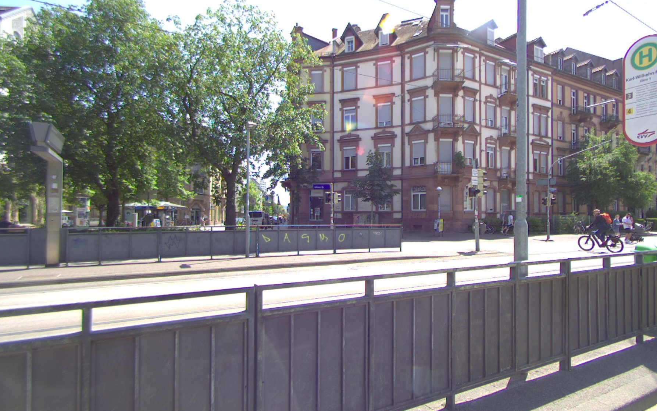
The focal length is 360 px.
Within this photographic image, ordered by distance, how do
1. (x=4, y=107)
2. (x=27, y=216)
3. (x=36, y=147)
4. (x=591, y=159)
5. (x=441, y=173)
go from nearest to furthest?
(x=36, y=147)
(x=4, y=107)
(x=441, y=173)
(x=591, y=159)
(x=27, y=216)

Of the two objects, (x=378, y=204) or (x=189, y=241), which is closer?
(x=189, y=241)

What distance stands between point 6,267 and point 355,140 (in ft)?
90.6

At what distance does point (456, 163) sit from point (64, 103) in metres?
25.8

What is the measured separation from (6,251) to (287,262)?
6737mm

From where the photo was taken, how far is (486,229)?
29.3 meters

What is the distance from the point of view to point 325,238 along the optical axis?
512 inches

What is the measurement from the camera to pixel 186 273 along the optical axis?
8.84 metres

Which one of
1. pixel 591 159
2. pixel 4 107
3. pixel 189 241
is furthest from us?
pixel 591 159

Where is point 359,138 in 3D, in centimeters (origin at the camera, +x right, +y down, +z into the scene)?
(292, -588, 3335)

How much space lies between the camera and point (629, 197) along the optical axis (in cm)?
3204

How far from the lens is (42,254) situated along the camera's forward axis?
30.6 ft

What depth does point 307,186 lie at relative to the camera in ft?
114

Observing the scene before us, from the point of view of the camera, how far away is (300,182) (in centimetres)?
3452

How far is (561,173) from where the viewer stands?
3599cm

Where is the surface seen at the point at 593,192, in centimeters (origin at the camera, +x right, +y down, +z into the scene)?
(2406, -111, 3202)

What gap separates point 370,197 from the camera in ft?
93.4

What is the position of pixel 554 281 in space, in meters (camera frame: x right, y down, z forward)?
(4.99, 1.61, 7.80)

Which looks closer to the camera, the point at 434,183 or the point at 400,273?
the point at 400,273

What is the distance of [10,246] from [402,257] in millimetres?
10497

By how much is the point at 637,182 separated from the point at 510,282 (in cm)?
3353

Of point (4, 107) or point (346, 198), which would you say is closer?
point (4, 107)

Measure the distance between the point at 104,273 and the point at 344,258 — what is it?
20.4ft
